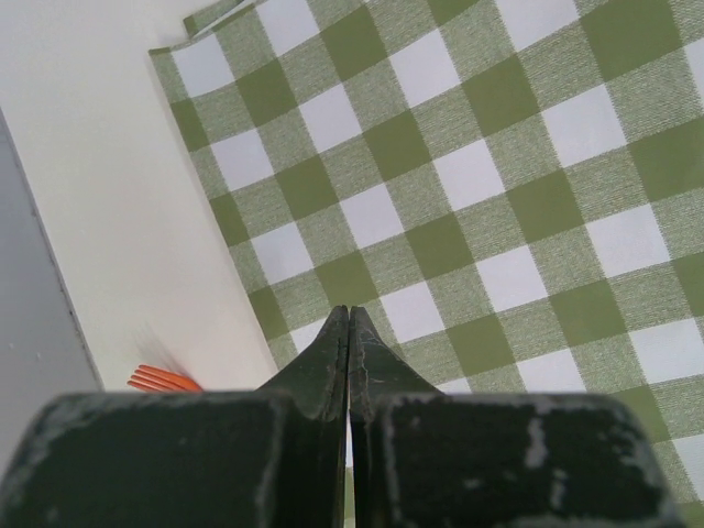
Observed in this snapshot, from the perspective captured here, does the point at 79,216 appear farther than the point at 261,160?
Yes

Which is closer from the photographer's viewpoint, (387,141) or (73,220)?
(387,141)

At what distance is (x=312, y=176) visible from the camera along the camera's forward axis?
0.693 feet

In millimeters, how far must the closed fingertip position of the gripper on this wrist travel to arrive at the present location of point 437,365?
78

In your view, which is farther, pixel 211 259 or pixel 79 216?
pixel 79 216

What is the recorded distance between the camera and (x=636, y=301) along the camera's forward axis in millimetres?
178

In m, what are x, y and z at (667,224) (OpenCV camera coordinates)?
(0.125, -0.016, 0.170)

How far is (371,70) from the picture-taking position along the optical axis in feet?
0.638

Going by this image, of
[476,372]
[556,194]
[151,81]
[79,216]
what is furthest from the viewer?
[79,216]

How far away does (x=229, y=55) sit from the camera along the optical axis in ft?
0.700

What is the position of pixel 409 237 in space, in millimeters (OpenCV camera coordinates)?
(26, -13, 202)

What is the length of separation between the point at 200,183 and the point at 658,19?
8.42 inches

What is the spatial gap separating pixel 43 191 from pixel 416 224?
235mm

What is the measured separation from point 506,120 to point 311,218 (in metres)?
0.100

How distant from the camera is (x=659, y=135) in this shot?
16.5cm

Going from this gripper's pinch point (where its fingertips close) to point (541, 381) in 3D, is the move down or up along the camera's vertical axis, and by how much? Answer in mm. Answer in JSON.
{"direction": "down", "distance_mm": 35}

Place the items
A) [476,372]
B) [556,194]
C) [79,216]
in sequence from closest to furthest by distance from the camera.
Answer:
1. [556,194]
2. [476,372]
3. [79,216]

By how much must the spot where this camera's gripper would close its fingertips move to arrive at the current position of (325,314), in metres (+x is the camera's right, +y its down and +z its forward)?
(-0.013, 0.007, 0.072)

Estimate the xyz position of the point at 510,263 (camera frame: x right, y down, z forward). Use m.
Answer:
(0.069, -0.001, 0.191)

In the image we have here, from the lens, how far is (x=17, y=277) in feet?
0.980

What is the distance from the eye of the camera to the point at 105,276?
0.261 metres

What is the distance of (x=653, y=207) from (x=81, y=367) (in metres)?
0.380

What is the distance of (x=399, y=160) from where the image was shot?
197 mm

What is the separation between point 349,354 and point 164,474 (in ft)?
0.234

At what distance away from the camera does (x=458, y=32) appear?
0.594ft

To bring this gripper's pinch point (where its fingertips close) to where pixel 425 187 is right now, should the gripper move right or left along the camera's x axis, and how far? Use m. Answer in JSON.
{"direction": "right", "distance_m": 0.034}

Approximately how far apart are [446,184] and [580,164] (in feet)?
0.181
